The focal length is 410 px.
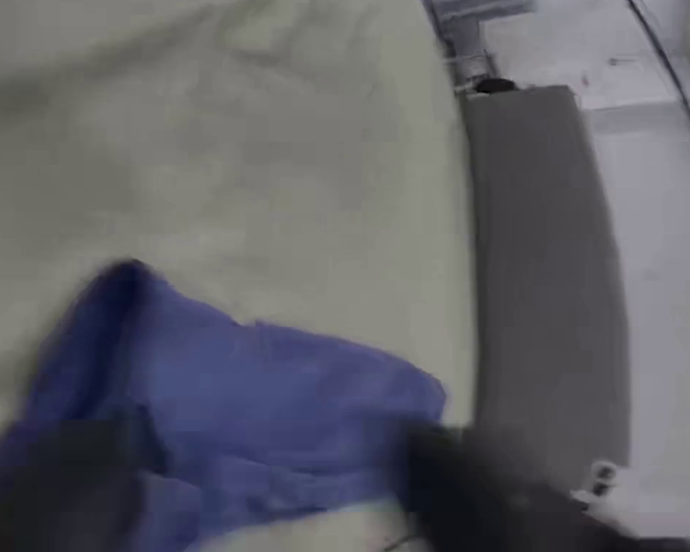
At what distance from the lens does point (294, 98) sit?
0.989 ft

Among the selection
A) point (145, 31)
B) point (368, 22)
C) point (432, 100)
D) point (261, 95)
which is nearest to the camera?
point (145, 31)

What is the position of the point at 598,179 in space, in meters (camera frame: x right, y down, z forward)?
(0.910, -0.309, 1.275)

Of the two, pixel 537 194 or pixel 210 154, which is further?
pixel 537 194

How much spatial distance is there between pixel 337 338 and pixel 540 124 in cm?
146.1

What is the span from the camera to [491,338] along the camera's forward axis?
1236mm

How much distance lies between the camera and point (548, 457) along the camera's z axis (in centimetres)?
103.1

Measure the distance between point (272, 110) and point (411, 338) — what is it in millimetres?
426

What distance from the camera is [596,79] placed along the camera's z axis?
7256 mm

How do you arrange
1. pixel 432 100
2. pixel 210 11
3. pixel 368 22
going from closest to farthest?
pixel 210 11 < pixel 368 22 < pixel 432 100

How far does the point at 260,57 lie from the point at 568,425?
1.21m

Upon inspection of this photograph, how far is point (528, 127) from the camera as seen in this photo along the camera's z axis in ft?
4.75

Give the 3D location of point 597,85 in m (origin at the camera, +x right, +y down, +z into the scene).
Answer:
(5.576, -3.803, 7.195)

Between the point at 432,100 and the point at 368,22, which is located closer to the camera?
the point at 368,22

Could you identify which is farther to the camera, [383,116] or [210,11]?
[383,116]

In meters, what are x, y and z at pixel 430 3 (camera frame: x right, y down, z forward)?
(1.675, -4.592, 6.021)

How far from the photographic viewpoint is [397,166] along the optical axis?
1.891 ft

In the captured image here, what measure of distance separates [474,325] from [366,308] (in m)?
0.94

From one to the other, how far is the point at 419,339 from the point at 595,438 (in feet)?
2.56

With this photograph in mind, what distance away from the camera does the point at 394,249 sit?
530 millimetres

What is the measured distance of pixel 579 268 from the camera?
1.20 m

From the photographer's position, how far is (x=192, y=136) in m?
0.20

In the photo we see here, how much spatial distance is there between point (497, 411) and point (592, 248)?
58.9 centimetres
